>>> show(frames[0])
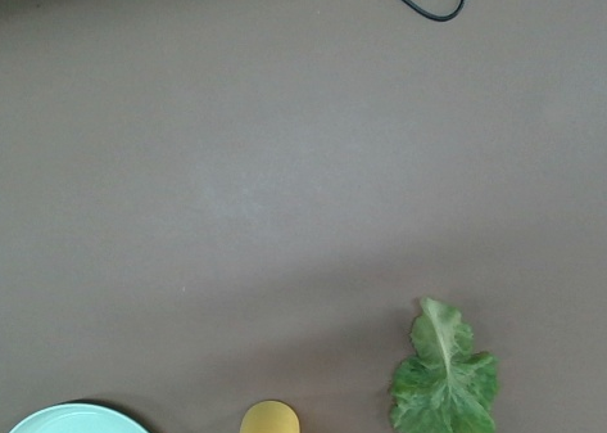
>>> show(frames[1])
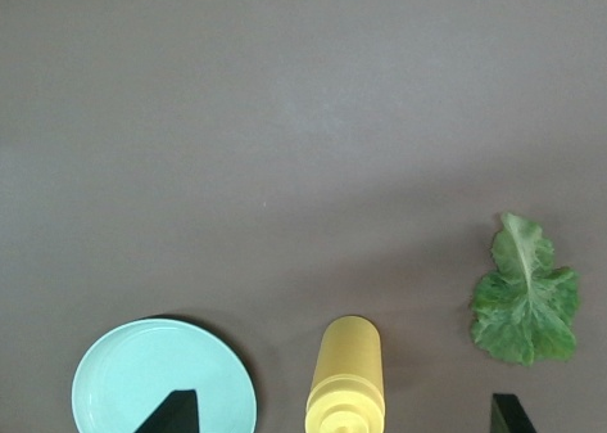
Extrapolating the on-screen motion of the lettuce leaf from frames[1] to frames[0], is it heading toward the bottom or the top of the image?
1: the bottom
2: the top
1: the bottom
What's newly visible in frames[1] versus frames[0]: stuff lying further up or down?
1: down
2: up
1: down
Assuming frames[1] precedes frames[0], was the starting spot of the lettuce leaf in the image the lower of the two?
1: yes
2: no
2: no
